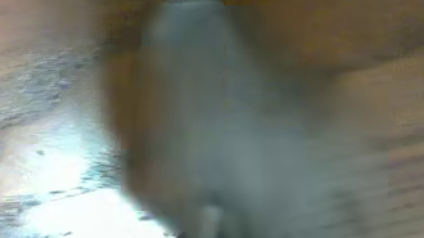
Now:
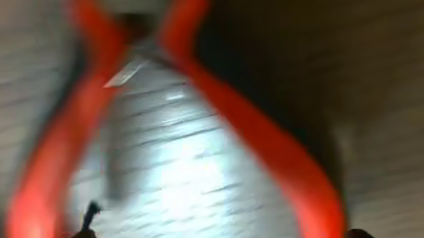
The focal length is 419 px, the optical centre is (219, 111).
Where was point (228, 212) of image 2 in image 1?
out of view
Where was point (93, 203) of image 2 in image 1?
out of view
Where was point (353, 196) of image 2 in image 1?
out of view
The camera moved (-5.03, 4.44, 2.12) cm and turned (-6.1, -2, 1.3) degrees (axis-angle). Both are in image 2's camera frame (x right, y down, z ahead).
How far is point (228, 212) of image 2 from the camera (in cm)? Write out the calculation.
Same point in image 1: out of view, so can't triangulate
Depth by eye ≈ 10.5 cm
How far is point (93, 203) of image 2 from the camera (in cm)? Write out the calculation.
Same point in image 1: out of view, so can't triangulate
Depth by eye ≈ 10.4 cm
